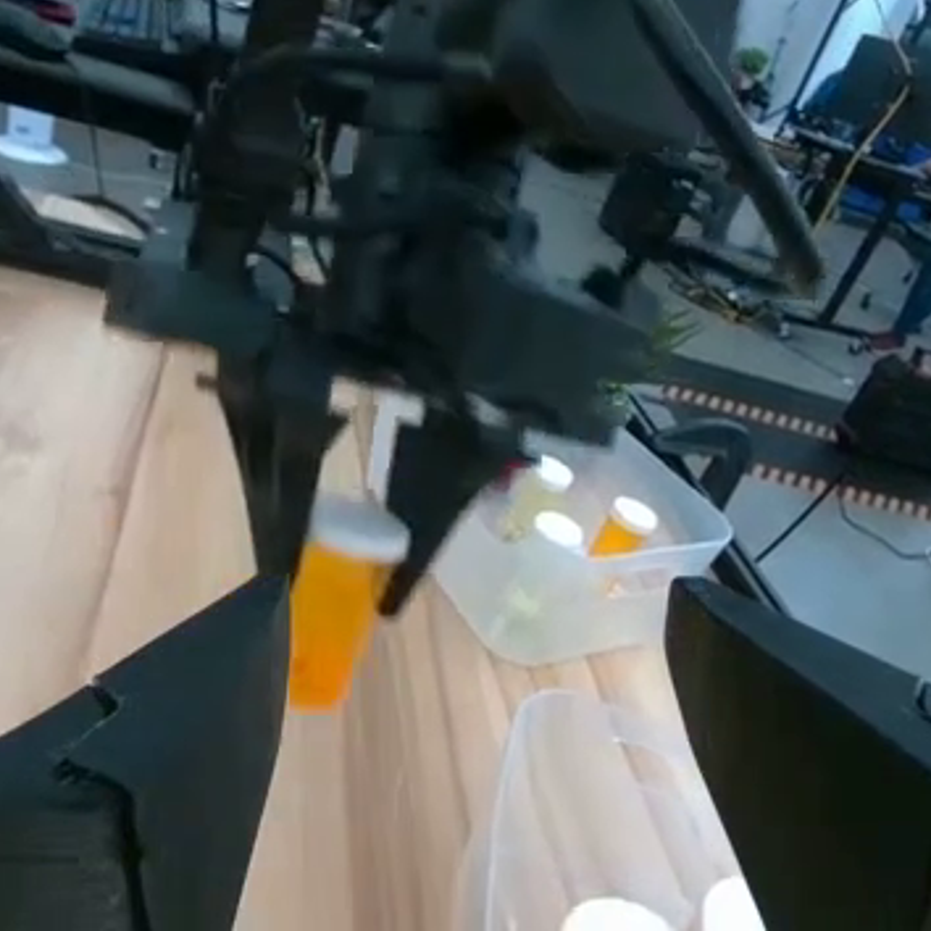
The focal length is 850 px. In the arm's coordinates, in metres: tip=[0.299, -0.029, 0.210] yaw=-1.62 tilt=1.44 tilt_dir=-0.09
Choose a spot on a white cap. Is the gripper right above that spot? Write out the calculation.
White cap: at (353, 524)
Going straight down, the gripper lands: below the image
Gap right in the image ≈ -0.003 m
Gap up in the image ≈ 0.155 m
Image right, in the arm's axes = (cos(yaw), sin(yaw)) = (cos(-1.62), sin(-1.62)) = (-0.049, -0.999)
Image up, in the arm's axes = (-sin(yaw), cos(yaw)) = (0.999, -0.049)
Move = gap right · image right + gap up · image up = -0.003 · (-0.049, -0.999) + 0.155 · (0.999, -0.049) = (0.155, -0.005) m
New position = tip + move = (0.299, -0.029) + (0.155, -0.005) = (0.454, -0.034) m
Length of the move = √(0.155² + (-0.005)²) = 0.155 m
Lined up (within 0.02 m)? 0.155 ≥ 0.02, so no
